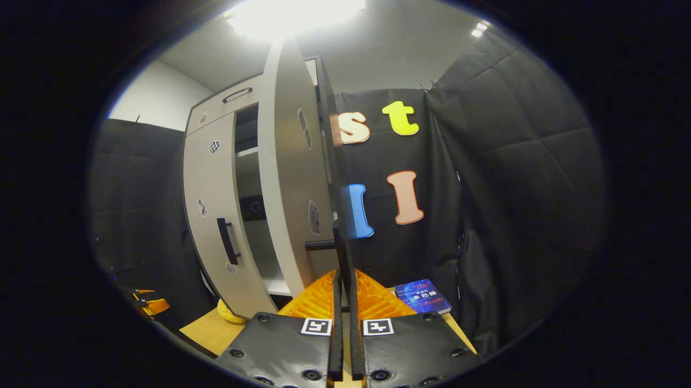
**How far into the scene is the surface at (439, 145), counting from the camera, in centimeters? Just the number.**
86.8

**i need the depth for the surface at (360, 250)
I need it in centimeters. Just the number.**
91.0

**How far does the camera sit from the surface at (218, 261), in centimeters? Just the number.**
38.6

